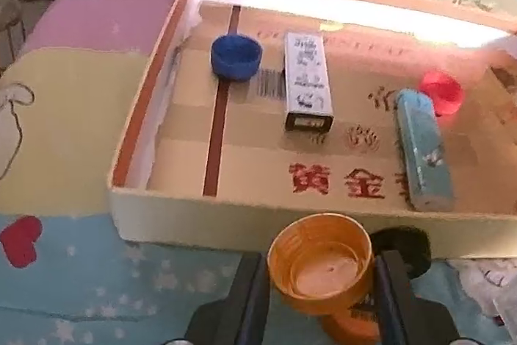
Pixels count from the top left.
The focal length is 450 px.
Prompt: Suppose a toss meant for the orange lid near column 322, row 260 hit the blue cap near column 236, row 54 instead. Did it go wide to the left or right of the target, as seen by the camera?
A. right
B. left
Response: B. left

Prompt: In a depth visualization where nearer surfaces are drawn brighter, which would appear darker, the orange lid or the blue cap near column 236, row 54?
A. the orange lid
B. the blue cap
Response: B. the blue cap

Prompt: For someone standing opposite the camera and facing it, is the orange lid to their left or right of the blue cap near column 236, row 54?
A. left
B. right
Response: A. left

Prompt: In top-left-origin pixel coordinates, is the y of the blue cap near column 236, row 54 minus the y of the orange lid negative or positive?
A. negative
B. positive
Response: A. negative

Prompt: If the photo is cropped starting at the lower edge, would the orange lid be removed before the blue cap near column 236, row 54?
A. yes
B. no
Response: A. yes

